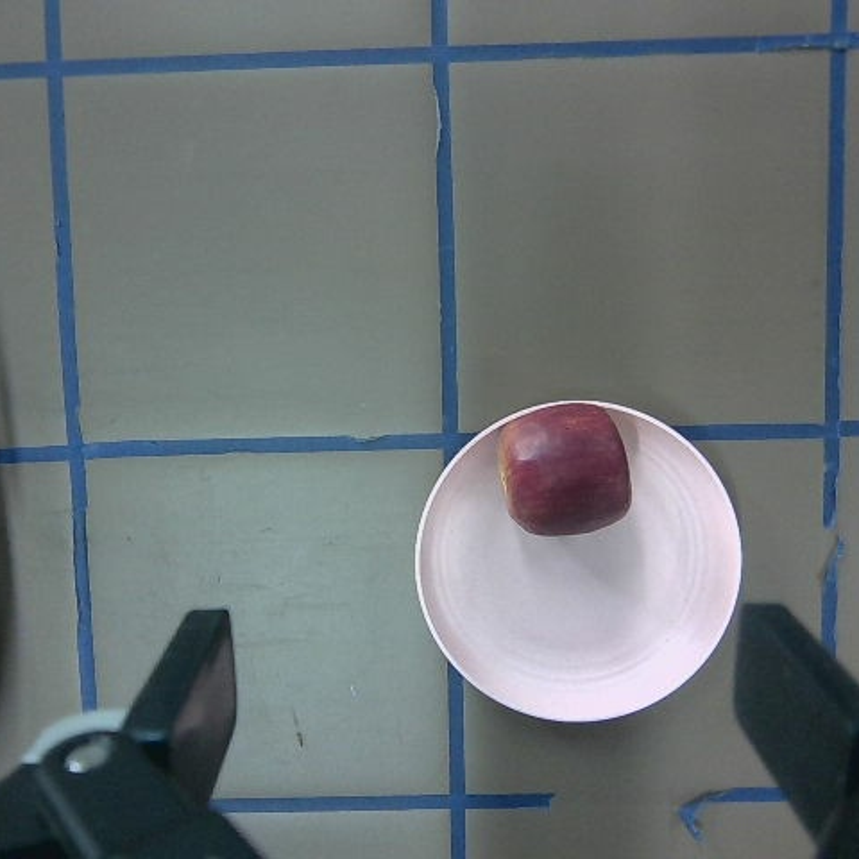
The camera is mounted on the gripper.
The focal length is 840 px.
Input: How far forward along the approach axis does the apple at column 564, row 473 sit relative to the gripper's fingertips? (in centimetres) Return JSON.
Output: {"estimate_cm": 29.0}
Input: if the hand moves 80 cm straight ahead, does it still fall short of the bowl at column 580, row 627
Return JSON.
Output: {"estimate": false}
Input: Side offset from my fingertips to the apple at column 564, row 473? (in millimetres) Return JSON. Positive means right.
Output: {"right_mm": 58}
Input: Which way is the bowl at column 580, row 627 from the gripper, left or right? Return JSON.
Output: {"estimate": "right"}
